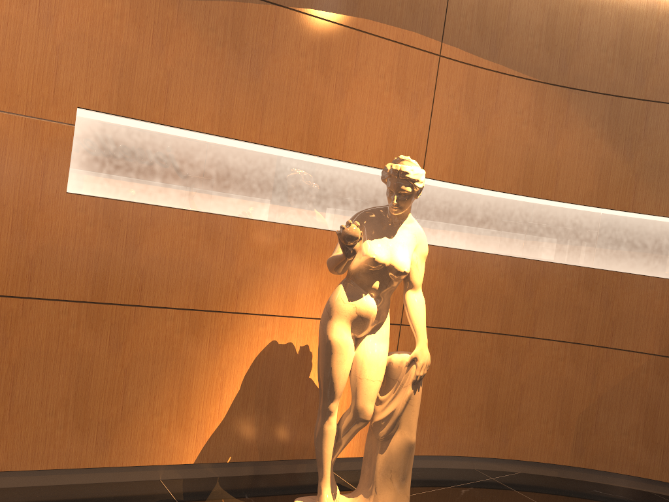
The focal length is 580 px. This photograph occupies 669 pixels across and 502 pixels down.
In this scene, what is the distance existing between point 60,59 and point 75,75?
0.29ft

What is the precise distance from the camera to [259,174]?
3130 millimetres

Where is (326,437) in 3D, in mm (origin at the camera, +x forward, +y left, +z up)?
(2834, 37, -912)

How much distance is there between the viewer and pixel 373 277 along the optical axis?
275 centimetres

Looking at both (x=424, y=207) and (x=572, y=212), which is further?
(x=572, y=212)

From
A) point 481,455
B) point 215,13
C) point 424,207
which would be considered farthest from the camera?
point 481,455

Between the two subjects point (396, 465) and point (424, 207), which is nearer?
point (396, 465)

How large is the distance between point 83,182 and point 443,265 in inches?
84.1

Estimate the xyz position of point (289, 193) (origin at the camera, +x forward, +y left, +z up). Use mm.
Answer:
(3210, 252, 320)

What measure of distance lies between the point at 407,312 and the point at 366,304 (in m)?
0.23

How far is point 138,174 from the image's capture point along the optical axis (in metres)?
2.88

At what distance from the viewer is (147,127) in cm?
287

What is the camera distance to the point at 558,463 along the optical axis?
154 inches

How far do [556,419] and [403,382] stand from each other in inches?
65.8

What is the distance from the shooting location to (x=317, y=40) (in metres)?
3.20

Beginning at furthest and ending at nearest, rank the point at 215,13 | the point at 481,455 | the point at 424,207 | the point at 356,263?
1. the point at 481,455
2. the point at 424,207
3. the point at 215,13
4. the point at 356,263

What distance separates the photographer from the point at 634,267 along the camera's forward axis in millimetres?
3871

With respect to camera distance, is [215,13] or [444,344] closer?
[215,13]

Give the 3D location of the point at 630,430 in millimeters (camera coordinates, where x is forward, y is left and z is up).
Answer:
(3889, -1989, -1204)

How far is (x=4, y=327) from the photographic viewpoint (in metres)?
2.68

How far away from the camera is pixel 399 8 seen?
3392mm

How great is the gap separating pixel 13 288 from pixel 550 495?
3.29m

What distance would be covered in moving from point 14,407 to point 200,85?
5.90ft
